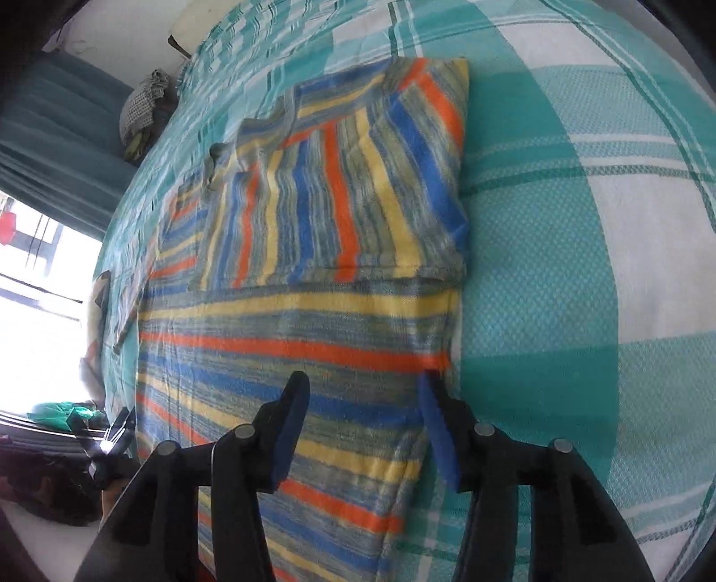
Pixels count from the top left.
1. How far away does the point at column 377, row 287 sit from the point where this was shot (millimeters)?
128
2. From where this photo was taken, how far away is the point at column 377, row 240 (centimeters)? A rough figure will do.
13
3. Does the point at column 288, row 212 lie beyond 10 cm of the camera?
Yes.
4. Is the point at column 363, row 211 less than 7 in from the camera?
Yes.
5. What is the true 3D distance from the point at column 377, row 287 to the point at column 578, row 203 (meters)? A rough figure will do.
0.10
